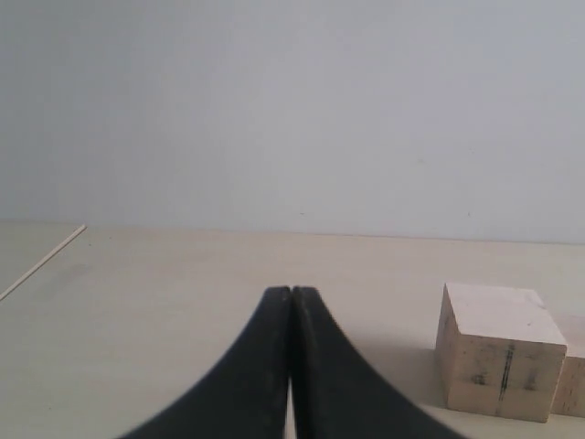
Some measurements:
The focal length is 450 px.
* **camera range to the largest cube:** 36cm
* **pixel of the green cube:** no green cube in view
